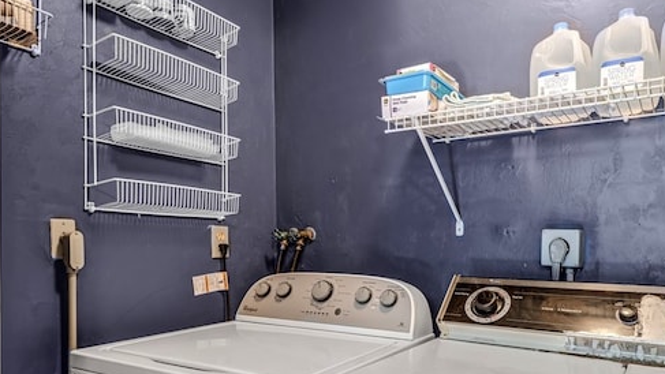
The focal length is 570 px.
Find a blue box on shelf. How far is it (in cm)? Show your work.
Pixel: (417, 83)
Opposite edges: (380, 81), (451, 86)
Apparent size = √((451 - 380)² + (86 - 81)²) = 71 px
Actual size ≈ 16.0 cm
Distance = focal length · actual size / apparent size = 570 · 16.0 / 71 = 128.5 cm
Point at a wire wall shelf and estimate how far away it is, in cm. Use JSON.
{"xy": [611, 101], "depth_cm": 109.6}
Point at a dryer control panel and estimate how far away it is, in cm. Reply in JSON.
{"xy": [620, 322], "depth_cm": 112.0}
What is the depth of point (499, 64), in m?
1.392
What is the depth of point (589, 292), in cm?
119.1
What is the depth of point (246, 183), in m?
1.658
